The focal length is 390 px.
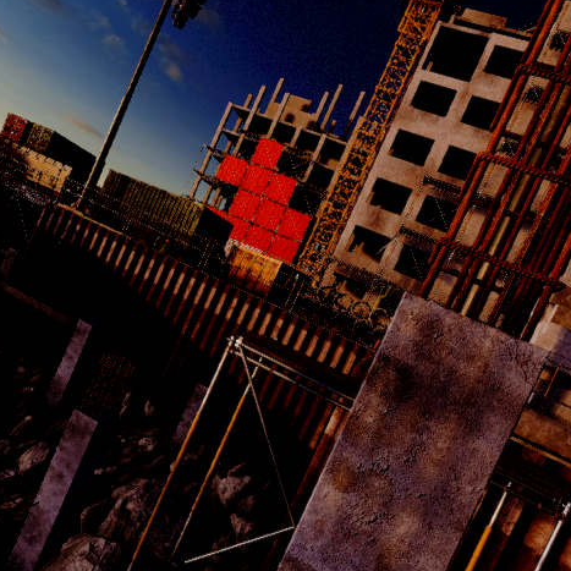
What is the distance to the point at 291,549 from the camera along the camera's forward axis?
5.26ft

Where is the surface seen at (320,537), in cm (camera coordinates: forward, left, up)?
(158, -15, -108)

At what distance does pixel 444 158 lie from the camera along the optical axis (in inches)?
1289

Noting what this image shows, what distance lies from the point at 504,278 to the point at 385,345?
29705 millimetres

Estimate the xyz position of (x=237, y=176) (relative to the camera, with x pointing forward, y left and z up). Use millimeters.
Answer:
(58765, 6741, 15547)

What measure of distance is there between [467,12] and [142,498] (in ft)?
156

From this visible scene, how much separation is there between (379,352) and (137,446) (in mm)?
13723

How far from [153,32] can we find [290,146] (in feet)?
138

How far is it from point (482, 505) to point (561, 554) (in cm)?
122

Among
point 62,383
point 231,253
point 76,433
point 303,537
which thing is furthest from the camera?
point 231,253

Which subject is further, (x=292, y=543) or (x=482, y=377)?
(x=292, y=543)

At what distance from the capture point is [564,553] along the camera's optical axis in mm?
4935

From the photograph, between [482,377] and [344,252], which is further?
[344,252]

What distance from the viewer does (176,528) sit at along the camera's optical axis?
354 inches

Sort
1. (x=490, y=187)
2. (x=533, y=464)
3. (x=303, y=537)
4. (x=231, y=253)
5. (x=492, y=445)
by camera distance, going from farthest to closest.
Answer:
(x=490, y=187) → (x=231, y=253) → (x=533, y=464) → (x=303, y=537) → (x=492, y=445)

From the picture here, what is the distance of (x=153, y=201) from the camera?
730 inches

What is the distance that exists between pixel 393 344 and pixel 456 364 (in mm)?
266

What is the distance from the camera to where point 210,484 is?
11.5 meters

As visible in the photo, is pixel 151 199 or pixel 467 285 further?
pixel 151 199

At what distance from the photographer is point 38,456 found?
11.1 meters

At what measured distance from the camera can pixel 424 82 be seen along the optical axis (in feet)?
101

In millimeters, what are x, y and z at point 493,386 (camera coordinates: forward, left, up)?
(1489, -831, -406)

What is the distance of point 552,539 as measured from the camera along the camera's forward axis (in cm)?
359
